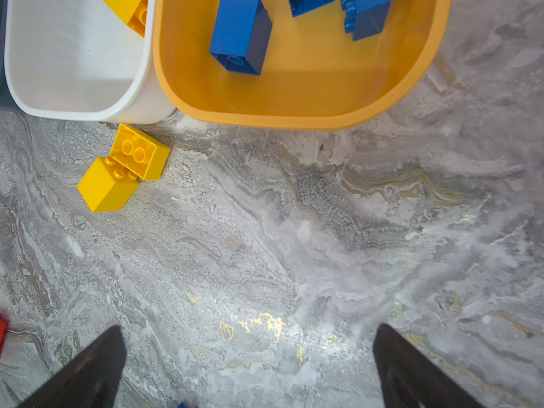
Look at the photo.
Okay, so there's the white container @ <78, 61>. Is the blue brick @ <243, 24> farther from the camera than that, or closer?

closer

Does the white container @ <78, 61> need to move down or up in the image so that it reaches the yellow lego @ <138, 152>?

down

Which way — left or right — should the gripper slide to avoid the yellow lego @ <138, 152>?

right

